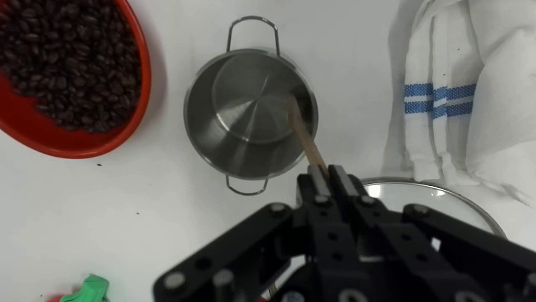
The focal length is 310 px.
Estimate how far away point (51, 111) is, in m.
0.281
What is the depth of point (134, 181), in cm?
33.3
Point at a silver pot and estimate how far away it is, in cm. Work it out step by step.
Position in the image: (239, 161)
Opposite edges: (188, 137), (299, 74)
Apparent span = √((299 − 188)² + (137 − 74)²) = 128 px
True span ≈ 10.4 cm
Distance from the camera = focal length × true span ÷ apparent span = 310 × 10.4 ÷ 128 = 25.2 cm
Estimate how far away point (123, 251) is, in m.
0.376
